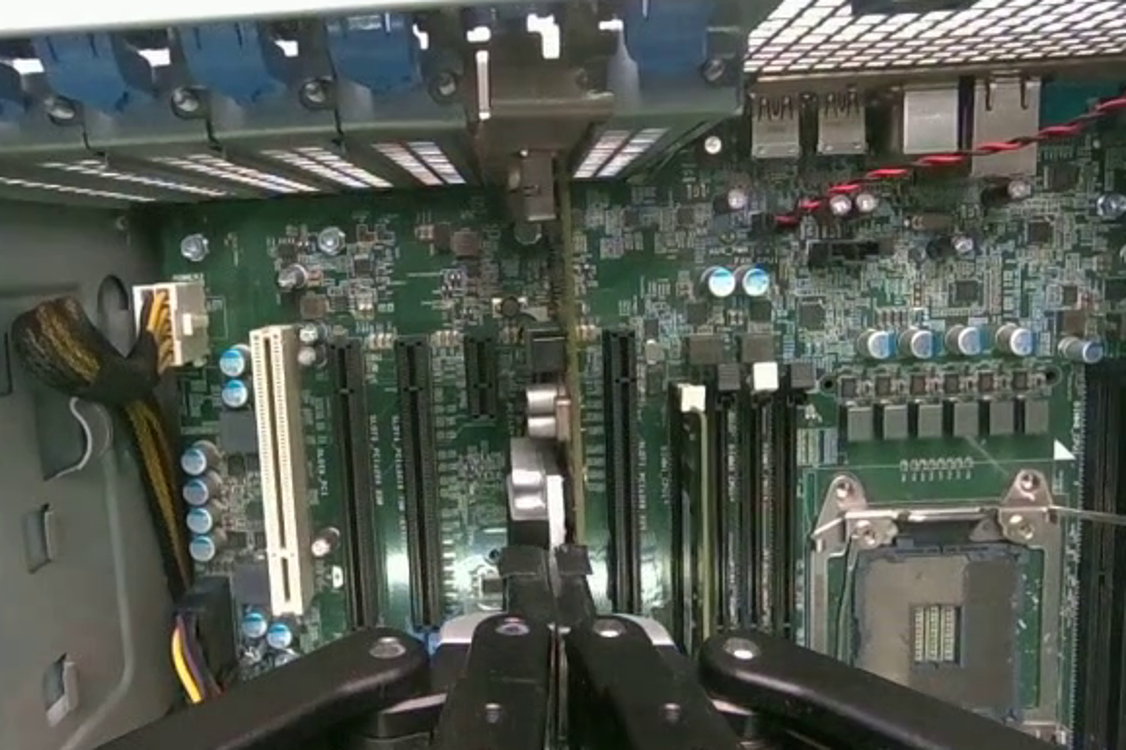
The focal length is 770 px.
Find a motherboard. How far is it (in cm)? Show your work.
Position in the image: (821, 431)
Opposite edges: (181, 424), (1083, 434)
Size in the image = √((1083 − 181)² + (434 − 424)²) = 902 px
Real size ≈ 27.6 cm
Distance from the camera = focal length × real size / size in the image = 770 × 27.6 / 902 = 23.6 cm
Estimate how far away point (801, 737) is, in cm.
9.3
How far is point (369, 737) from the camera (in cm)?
9.4
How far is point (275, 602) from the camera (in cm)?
22.9
